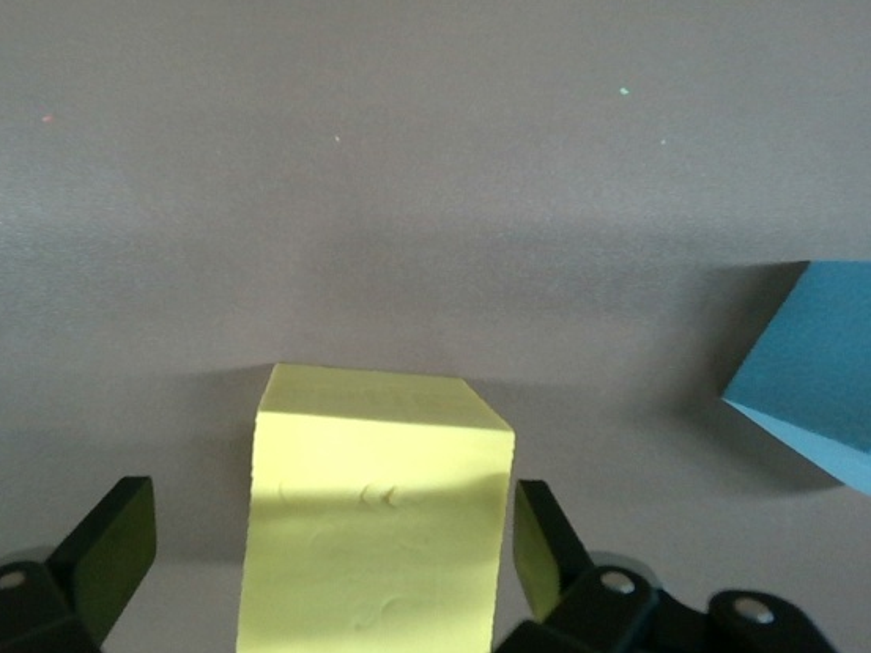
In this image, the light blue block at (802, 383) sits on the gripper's right.
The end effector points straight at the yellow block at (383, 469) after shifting 1 centimeter right and 2 centimeters up.
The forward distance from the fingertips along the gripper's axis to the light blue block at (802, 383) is 2 centimeters.
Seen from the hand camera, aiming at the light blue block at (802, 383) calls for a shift up.
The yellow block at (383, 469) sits 14 centimeters from the camera.
